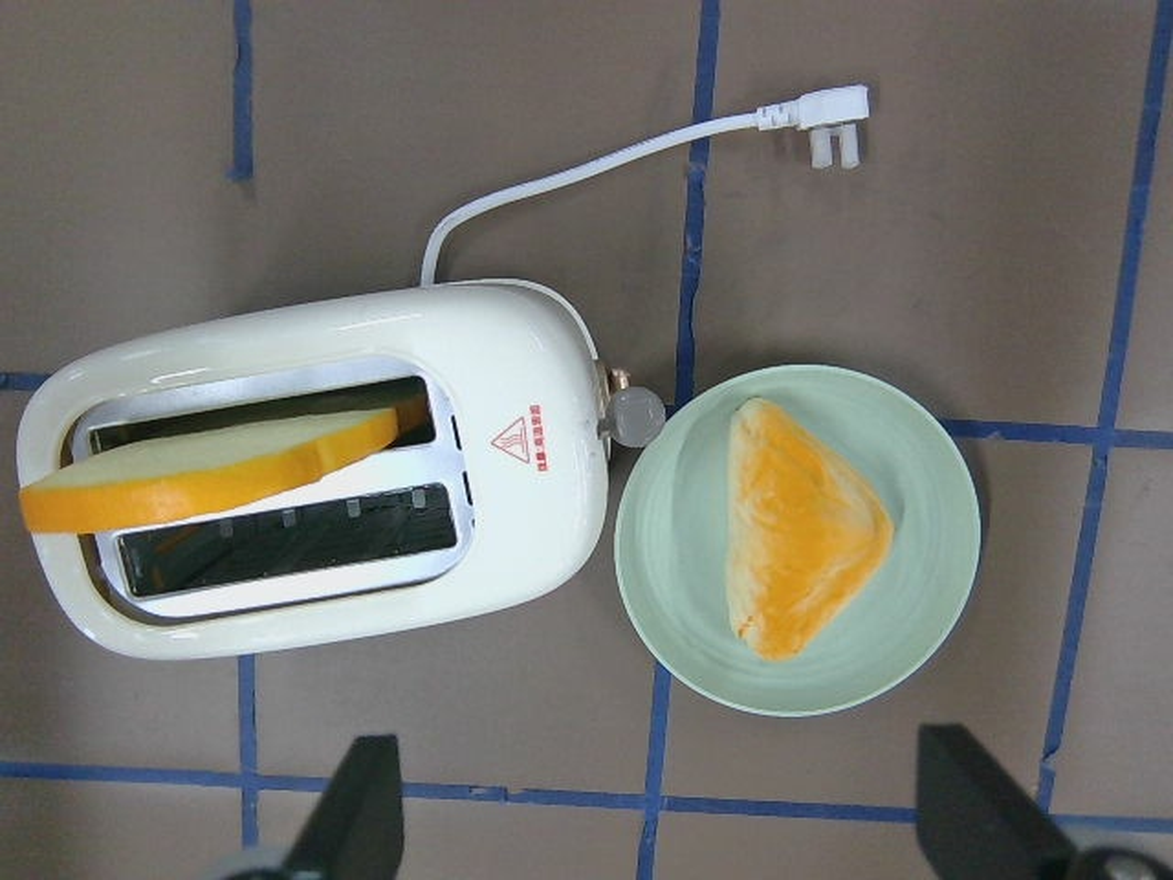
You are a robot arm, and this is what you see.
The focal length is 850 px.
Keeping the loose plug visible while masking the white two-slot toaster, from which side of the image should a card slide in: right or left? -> Left.
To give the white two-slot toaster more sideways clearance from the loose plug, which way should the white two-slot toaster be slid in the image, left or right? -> Left.
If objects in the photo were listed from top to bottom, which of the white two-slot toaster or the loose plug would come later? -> The white two-slot toaster.
